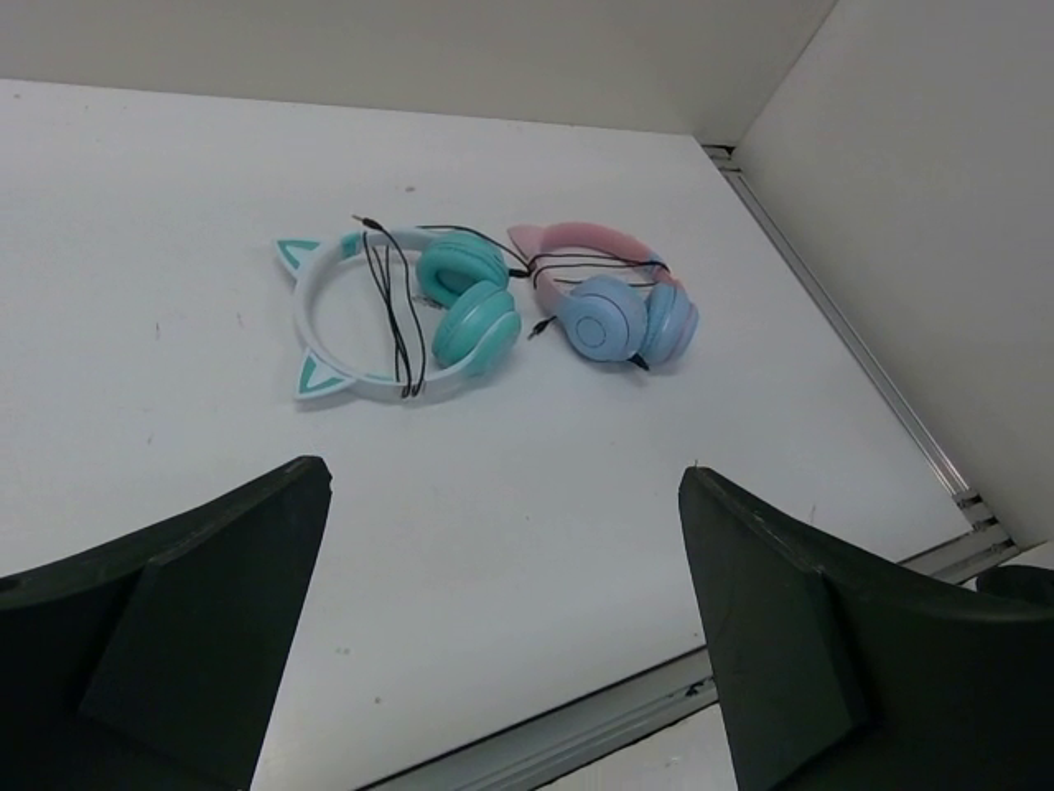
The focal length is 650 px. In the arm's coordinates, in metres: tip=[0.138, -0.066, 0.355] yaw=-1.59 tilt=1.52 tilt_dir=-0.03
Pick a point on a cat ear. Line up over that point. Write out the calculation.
Cat ear: at (320, 379)
Where the gripper would land: (332, 730)
Gap right in the image ≈ -0.059 m
Gap up in the image ≈ 0.255 m
Image right, in the arm's axes = (cos(yaw), sin(yaw)) = (cos(-1.59), sin(-1.59)) = (-0.019, -1.000)
Image up, in the arm's axes = (-sin(yaw), cos(yaw)) = (1.000, -0.019)
Move = gap right × image right + gap up × image up = -0.059 × (-0.019, -1.000) + 0.255 × (1.000, -0.019) = (0.256, 0.054) m
Target = tip + move = (0.138, -0.066) + (0.256, 0.054) = (0.394, -0.012) m
Distance to move = √(0.256² + 0.054²) = 0.262 m
Lined up already (within 0.02 m)? 0.262 ≥ 0.02, so no
